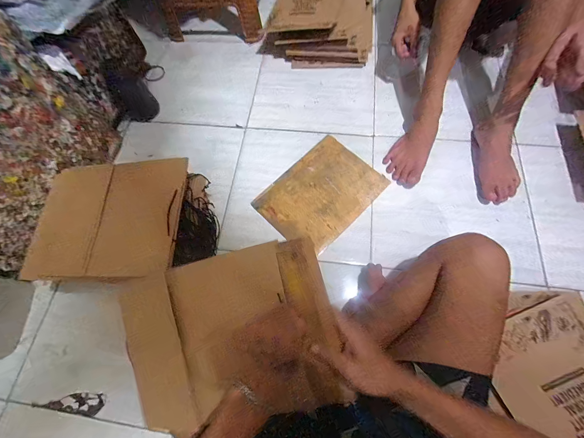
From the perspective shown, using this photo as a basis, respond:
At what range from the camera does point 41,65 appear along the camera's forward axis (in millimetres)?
577

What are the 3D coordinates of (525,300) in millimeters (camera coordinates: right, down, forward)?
(534, 186, 582)

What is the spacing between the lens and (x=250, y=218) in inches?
27.59

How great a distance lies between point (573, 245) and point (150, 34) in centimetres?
153.6

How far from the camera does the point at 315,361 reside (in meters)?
0.36

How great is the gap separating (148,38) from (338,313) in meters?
1.19

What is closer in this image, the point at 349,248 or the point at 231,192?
the point at 349,248

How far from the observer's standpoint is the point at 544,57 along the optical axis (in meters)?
0.61

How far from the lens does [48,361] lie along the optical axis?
0.62 metres

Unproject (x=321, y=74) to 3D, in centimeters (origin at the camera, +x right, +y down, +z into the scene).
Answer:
(10.6, -51.3, 90.5)

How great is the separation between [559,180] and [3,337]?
1454mm

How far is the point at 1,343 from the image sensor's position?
59.5 cm

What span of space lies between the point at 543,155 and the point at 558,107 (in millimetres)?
214

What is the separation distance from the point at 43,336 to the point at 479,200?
1186mm

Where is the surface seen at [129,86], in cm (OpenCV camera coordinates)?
(-54.3, -44.2, 84.8)

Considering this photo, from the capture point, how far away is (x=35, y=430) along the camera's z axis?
56.8 cm

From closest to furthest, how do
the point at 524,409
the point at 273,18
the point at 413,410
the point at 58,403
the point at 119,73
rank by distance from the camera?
the point at 413,410, the point at 524,409, the point at 58,403, the point at 119,73, the point at 273,18

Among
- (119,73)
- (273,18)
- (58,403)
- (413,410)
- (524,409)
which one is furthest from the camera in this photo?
(273,18)

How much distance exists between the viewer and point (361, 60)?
2.960ft

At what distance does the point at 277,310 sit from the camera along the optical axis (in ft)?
1.20

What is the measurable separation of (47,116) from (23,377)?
621 mm
